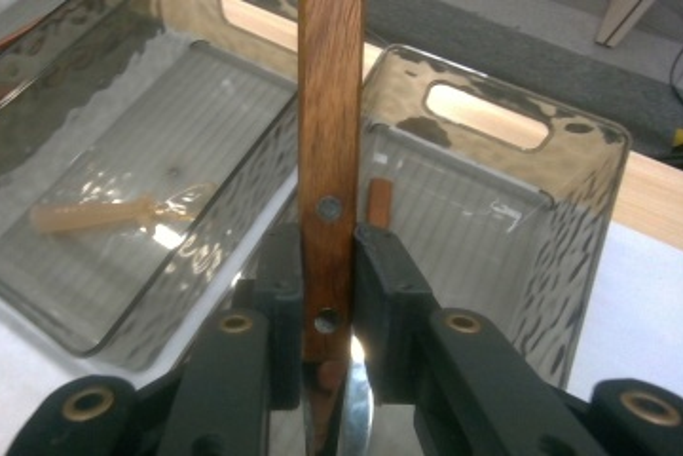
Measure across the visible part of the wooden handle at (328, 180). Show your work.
Actual size ≈ 1.1 cm
Edge pixels: (300, 180), (355, 180)
Size in pixels = 355 − 300 = 55 px
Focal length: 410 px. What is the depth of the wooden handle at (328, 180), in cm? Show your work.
Depth = focal length × actual size / size in pixels = 410 × 1.1 / 55 = 8.2 cm
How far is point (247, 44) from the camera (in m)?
0.35
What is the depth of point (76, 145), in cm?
32.0
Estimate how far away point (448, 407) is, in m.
0.06
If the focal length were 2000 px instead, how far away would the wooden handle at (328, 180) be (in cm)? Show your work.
Depth = focal length × actual size / size in pixels = 2000 × 1.1 / 55 = 40.0 cm
